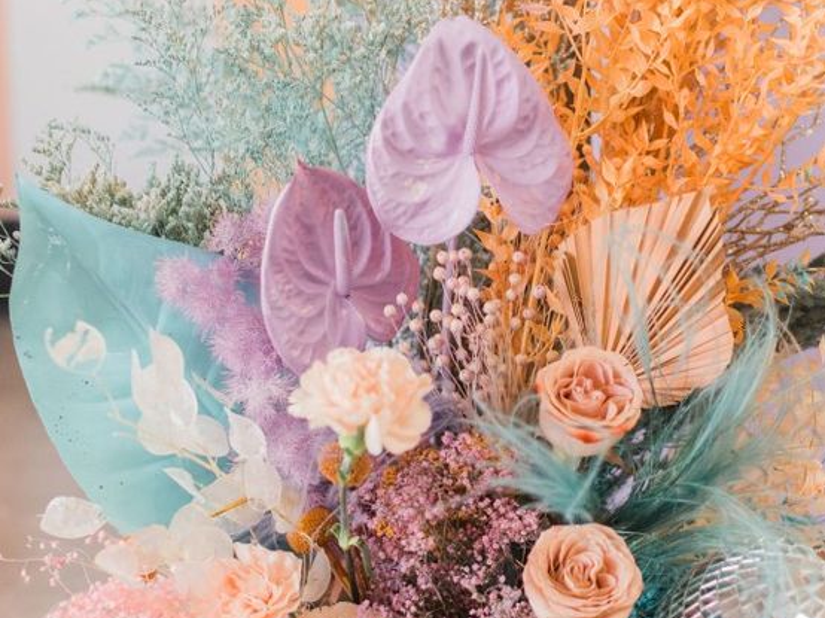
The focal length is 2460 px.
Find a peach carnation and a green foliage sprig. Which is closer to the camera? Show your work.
Peach carnation: at (365, 396), depth ≈ 128.3 cm
Green foliage sprig: at (259, 30), depth ≈ 153.2 cm
Depths: 128.3 < 153.2
Answer: peach carnation
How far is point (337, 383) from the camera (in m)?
1.29
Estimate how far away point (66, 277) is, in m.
1.49
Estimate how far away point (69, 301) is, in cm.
149.4
